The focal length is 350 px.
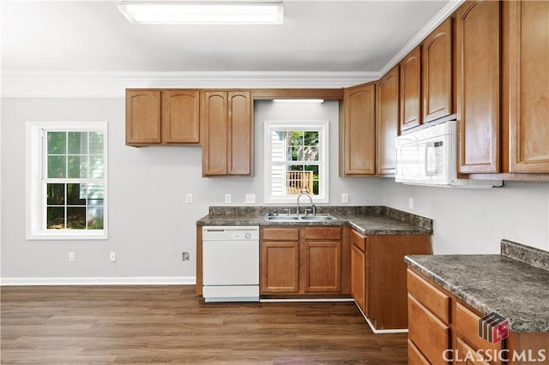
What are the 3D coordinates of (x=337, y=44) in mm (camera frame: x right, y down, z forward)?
(588, -1291, 3227)

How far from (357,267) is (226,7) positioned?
2.51 m

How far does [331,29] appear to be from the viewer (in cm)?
292

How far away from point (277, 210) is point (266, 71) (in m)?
1.67

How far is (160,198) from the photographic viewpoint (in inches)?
170

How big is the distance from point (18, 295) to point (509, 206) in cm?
481

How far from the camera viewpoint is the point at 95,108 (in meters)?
4.28

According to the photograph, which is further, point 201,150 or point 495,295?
point 201,150

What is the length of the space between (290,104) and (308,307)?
237 cm

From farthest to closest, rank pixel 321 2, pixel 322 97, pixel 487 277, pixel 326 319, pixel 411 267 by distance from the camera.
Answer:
1. pixel 322 97
2. pixel 326 319
3. pixel 321 2
4. pixel 411 267
5. pixel 487 277

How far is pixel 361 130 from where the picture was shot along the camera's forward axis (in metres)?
3.81

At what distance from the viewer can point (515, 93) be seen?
1.57 m

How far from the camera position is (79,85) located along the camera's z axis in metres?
4.25

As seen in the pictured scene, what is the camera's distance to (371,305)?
9.82 feet

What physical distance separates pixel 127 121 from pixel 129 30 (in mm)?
1231

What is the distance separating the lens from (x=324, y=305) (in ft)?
11.9

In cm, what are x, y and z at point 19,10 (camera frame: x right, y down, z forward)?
(-192, -129, 260)

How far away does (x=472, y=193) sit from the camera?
245 cm

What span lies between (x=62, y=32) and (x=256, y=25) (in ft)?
5.61

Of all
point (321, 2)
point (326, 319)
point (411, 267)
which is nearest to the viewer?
point (411, 267)

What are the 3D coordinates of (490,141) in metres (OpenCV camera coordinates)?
(1.09, -0.21, 1.75)

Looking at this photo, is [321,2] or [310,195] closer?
[321,2]
